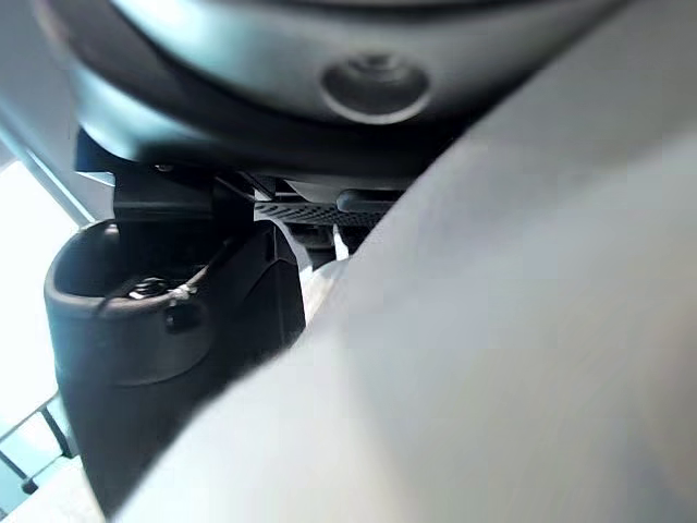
**The point at (209, 98) — depth (cm)? Leave out the unit.**
5

**Let me check the distance from the point at (217, 170) to the point at (221, 69). [cm] Leave out the unit.**
2

**Estimate depth: the point at (221, 69). [cm] Leave out the unit.**
4

**Which of the point at (591, 400) and the point at (361, 224) is at the greater distance from the camera?**
point at (361, 224)

**Checking: how far is the point at (489, 435) from my camera right now (cm)? Leave out the unit.**
4

